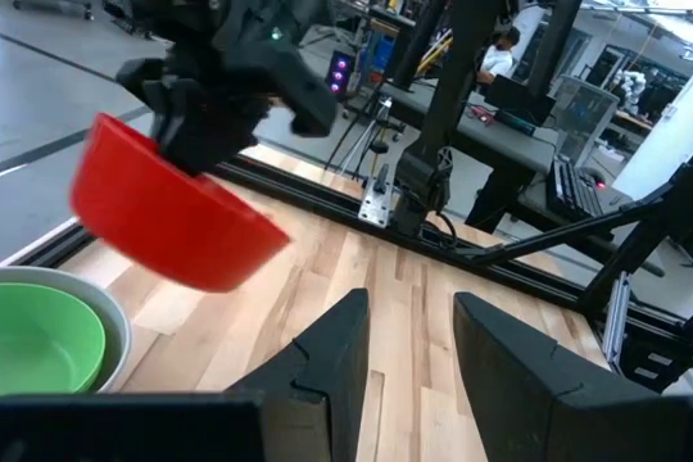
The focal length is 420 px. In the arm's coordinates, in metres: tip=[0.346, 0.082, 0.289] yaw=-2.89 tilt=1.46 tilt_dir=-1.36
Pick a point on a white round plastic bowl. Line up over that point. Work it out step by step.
White round plastic bowl: pixel (41, 276)
Going straight down, the gripper lands: below the picture
Error right in the picture ≈ -0.221 m
Error up in the picture ≈ 0.183 m
Picture right, in the arm's axes = (cos(yaw), sin(yaw)) = (cos(-2.89), sin(-2.89)) = (-0.969, -0.249)
Picture up, in the arm's axes = (-sin(yaw), cos(yaw)) = (0.249, -0.969)
Move = error right · picture right + error up · picture up = -0.221 · (-0.969, -0.249) + 0.183 · (0.249, -0.969) = (0.260, -0.122) m
Target = tip + move = (0.346, 0.082) + (0.260, -0.122) = (0.606, -0.040) m
Length of the move = √(0.260² + (-0.122)²) = 0.287 m
Lined up to begin with (within 0.02 m)? 0.287 ≥ 0.02, so no
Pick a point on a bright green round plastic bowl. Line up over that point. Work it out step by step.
Bright green round plastic bowl: pixel (32, 334)
Going straight down, the gripper lands: below the picture
Error right in the picture ≈ -0.216 m
Error up in the picture ≈ 0.165 m
Picture right, in the arm's axes = (cos(yaw), sin(yaw)) = (cos(-2.89), sin(-2.89)) = (-0.969, -0.249)
Picture up, in the arm's axes = (-sin(yaw), cos(yaw)) = (0.249, -0.969)
Move = error right · picture right + error up · picture up = -0.216 · (-0.969, -0.249) + 0.165 · (0.249, -0.969) = (0.250, -0.106) m
Target = tip + move = (0.346, 0.082) + (0.250, -0.106) = (0.596, -0.024) m
Length of the move = √(0.250² + (-0.106)²) = 0.272 m
Lined up to begin with (within 0.02 m)? 0.272 ≥ 0.02, so no
